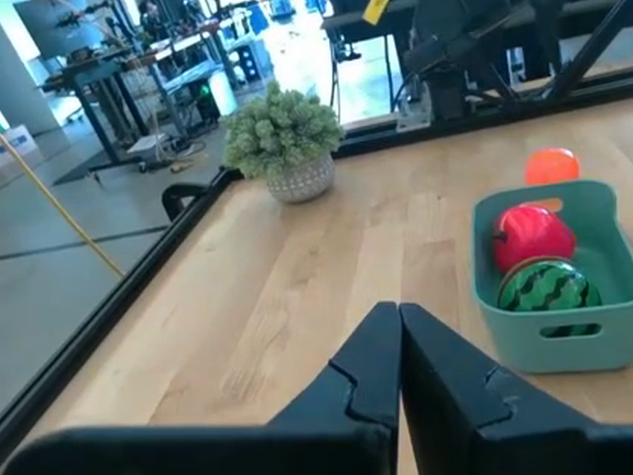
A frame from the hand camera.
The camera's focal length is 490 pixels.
**Question:** Give me the depth of the point at (56,333). Use a full sentence.
**Answer:** Measured from the camera, the point at (56,333) is 227.0 cm away.

**Question:** The tupperware at (565,275) is how far from the camera? Use a full sentence.
**Answer:** The camera is separated from the tupperware at (565,275) by 28.4 cm.

**Question:** What distance is the point at (266,308) from the camera at? Use a full sentence.
**Answer:** The point at (266,308) has a depth from the camera of 45.8 cm.

**Question:** Roughly how far is the point at (510,211) from the tupperware at (565,275) in the actual scene? Use a full sentence.
**Answer:** The tupperware at (565,275) lies at a distance from the point at (510,211) of about 9.3 cm.

**Question:** Depth check: which is nearer the camera, the point at (322,278) or the point at (164,47)? Use a full sentence.
**Answer:** Of the point at (322,278) and the point at (164,47), nearest the camera position is the point at (322,278).

**Question:** The point at (278,307) is further than the point at (510,211) by how much? Use a full sentence.
**Answer:** Behind the point at (510,211), at a greater camera distance, sits the point at (278,307), by 8.8 cm.

**Question:** Estimate the camera's range to the point at (342,325). Use a full sentence.
**Answer:** Seen from the camera, the point at (342,325) lies at a depth of 40.3 cm.

